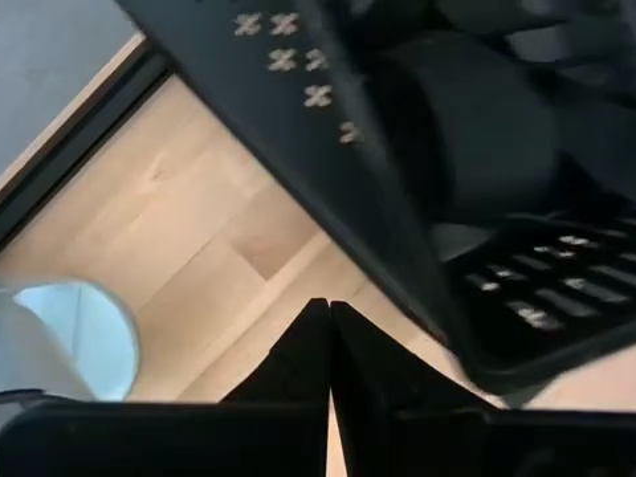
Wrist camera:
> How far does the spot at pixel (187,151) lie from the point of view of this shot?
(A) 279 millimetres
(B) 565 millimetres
A
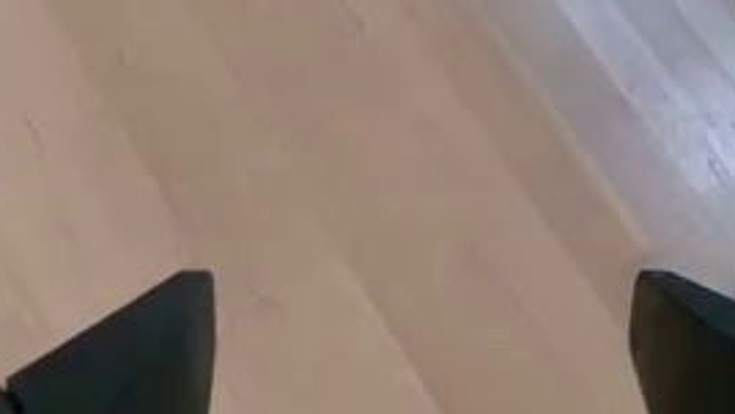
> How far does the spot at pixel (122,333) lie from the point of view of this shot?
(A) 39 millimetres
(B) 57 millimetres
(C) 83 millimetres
C
